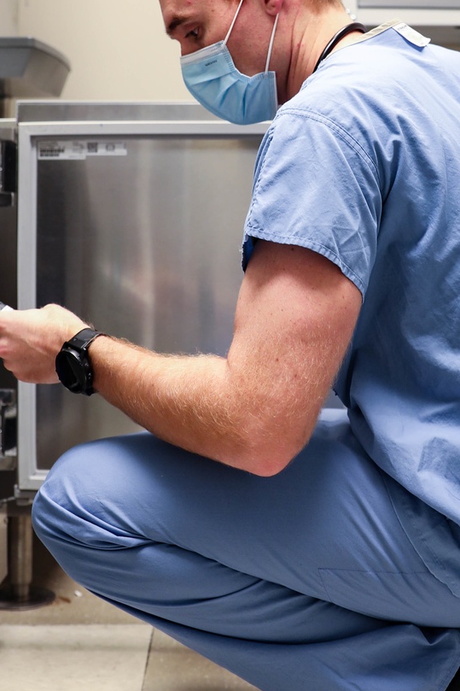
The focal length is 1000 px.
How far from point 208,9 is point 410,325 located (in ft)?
1.35

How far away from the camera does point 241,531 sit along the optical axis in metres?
0.99

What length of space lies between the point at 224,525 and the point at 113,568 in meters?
0.14

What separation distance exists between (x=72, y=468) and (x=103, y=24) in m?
1.93

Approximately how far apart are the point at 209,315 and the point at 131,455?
1.66 ft

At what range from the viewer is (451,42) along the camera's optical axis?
275 centimetres

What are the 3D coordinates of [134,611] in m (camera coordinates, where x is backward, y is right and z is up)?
(-1.10, -0.10, -0.29)

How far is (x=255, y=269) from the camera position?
88cm

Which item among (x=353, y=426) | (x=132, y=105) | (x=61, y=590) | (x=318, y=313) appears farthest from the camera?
(x=61, y=590)

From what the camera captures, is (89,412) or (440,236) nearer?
(440,236)

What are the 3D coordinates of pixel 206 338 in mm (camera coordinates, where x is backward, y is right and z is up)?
(-1542, -37, 11)

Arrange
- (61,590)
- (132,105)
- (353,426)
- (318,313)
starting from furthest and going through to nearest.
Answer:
(61,590) → (132,105) → (353,426) → (318,313)

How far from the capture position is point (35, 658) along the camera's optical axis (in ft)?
4.93

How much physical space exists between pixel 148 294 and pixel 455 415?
69cm

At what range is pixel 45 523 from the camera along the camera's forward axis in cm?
107

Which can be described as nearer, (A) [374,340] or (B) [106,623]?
(A) [374,340]

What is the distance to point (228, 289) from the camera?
1.54 metres

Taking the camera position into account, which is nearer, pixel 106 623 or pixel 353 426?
pixel 353 426

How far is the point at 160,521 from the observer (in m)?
1.02

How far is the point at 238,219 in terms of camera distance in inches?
59.9

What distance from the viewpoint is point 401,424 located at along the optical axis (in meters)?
0.95

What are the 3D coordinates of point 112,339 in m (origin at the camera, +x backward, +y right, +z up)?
(-1.01, -0.12, 0.01)

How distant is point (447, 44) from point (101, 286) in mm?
1638
